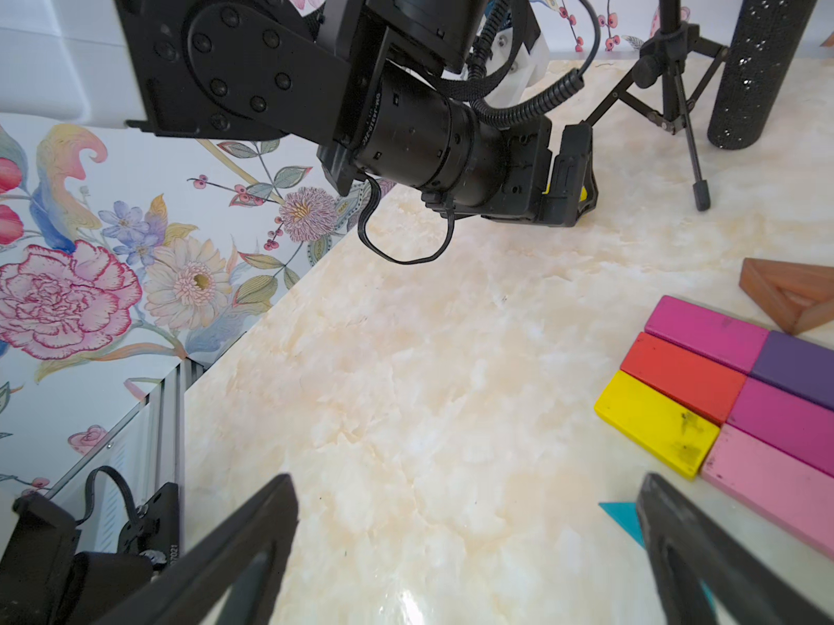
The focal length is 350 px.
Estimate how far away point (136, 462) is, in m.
0.449
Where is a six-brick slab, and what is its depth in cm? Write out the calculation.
Position in the image: (763, 401)
Endpoints: (727, 493), (785, 334)
Size in the image = √((785 - 727)² + (493 - 334)²) = 169 px
True size ≈ 9.1 cm
Depth = focal length × true size / size in the image = 350 × 9.1 / 169 = 18.8 cm
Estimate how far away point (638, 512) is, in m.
0.098
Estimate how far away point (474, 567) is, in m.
0.219
